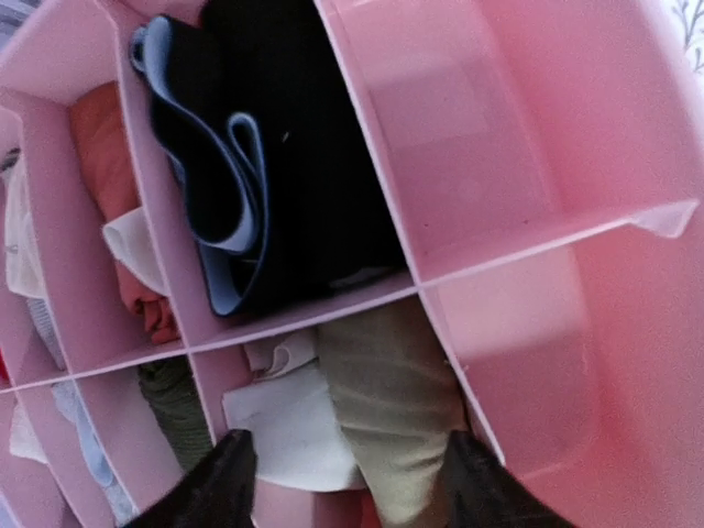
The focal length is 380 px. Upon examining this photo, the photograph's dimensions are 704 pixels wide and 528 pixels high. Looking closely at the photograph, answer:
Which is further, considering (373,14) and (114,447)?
(373,14)

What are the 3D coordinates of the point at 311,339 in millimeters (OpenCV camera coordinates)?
(-10, 22, 98)

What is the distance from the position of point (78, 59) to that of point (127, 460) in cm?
14.8

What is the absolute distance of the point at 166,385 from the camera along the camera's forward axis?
10.7 cm

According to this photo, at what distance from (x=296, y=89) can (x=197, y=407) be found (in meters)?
0.103

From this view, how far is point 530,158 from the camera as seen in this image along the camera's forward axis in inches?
4.81

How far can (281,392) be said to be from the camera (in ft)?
0.308

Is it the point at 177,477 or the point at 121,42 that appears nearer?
the point at 121,42

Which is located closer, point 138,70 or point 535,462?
point 138,70

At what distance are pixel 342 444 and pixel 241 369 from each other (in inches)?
1.41

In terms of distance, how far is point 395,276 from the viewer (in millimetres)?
94

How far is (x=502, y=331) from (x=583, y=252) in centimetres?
4.1

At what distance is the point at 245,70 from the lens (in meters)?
0.098

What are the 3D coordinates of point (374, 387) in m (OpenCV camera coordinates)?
(0.007, 0.033, 0.092)

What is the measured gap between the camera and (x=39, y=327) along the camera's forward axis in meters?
0.126

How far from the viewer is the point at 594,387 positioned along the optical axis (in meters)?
0.120

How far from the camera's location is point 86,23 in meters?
0.086
